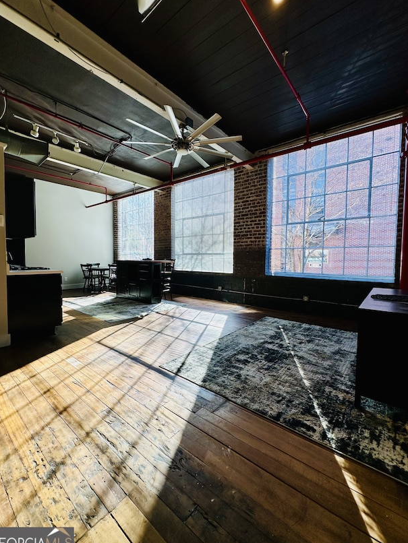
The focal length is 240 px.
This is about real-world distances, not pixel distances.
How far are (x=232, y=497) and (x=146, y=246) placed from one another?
7657mm

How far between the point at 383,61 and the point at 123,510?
4690mm

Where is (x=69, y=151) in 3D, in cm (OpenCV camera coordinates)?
(-318, -282, 552)

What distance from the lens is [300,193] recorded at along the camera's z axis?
4.72 meters

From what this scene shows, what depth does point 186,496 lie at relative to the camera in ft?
3.79

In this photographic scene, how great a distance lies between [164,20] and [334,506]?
12.8 feet

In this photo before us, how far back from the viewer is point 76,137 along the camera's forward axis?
4863 mm

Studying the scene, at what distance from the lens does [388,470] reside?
1.30 meters

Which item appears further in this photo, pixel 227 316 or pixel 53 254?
pixel 53 254

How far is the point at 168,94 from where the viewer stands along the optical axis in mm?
3353

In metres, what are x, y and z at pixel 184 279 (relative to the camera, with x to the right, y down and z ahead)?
(-0.57, 0.24, 6.96)

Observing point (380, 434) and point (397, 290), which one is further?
point (397, 290)

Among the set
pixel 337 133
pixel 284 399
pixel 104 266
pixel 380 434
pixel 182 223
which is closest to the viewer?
pixel 380 434

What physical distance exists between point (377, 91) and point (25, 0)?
13.9 feet

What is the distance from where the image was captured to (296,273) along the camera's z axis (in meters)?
4.85

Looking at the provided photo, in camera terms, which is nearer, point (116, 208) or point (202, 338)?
point (202, 338)

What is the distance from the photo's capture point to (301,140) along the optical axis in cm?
469

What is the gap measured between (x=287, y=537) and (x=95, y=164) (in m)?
7.10

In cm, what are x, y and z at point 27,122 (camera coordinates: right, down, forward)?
(-326, -275, 432)

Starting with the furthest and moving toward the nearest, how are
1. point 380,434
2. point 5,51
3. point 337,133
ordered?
point 337,133
point 5,51
point 380,434

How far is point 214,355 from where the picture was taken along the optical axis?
108 inches

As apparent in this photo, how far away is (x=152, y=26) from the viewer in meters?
2.36

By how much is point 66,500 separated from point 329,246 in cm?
473
